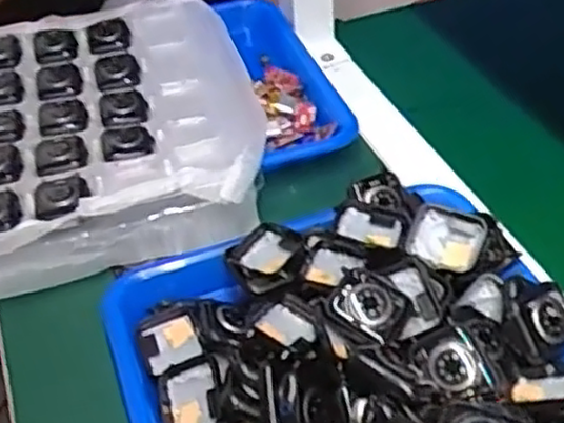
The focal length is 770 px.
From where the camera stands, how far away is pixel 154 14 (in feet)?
2.38

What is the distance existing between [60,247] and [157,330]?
98mm

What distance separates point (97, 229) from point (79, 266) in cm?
2.8

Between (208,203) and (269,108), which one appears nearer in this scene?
(208,203)

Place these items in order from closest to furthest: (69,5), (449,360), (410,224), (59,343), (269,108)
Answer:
(449,360), (410,224), (59,343), (269,108), (69,5)

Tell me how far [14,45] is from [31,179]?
197 mm

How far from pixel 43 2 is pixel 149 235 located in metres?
0.34

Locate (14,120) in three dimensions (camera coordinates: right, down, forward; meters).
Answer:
(-0.212, -0.072, 0.608)

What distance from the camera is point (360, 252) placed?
0.46 metres

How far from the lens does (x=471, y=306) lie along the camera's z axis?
431 millimetres

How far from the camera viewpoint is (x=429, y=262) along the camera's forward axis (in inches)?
17.94

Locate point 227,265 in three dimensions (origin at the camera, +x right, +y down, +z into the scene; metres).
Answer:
(-0.034, 0.034, 0.488)

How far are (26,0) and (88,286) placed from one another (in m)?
0.35

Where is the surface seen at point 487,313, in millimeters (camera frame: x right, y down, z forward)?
(117, 58, 442)

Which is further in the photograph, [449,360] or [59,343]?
[59,343]

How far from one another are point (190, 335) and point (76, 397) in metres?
0.14

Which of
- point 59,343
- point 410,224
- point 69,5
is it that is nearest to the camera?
point 410,224

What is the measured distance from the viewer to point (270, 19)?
2.372 ft

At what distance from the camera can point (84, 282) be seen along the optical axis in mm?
519

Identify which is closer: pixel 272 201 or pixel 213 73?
pixel 272 201

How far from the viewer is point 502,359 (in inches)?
16.20

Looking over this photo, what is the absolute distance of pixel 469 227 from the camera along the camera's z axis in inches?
18.20

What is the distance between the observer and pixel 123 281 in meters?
0.48
